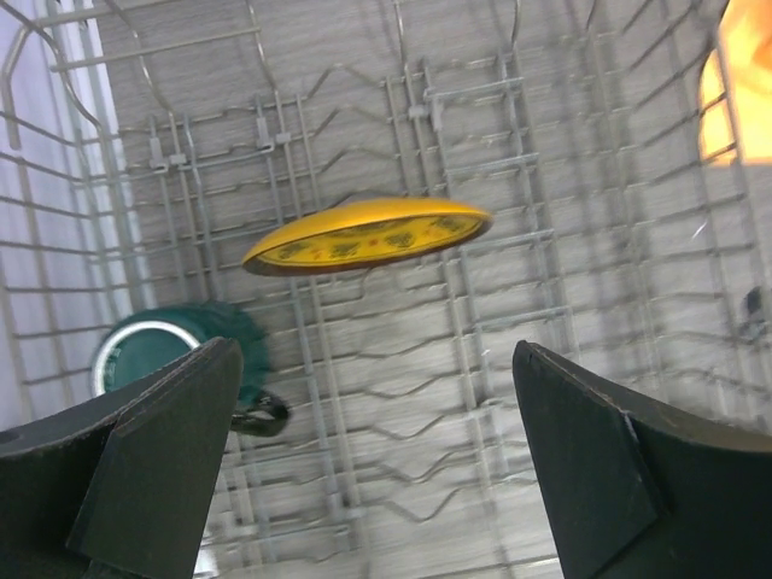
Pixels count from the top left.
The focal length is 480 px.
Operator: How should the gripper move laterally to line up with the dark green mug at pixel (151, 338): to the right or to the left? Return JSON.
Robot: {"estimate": "left"}
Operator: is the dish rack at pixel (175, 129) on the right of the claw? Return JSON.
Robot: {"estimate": false}
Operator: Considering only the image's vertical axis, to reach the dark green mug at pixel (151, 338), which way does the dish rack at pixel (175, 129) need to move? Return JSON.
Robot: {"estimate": "down"}
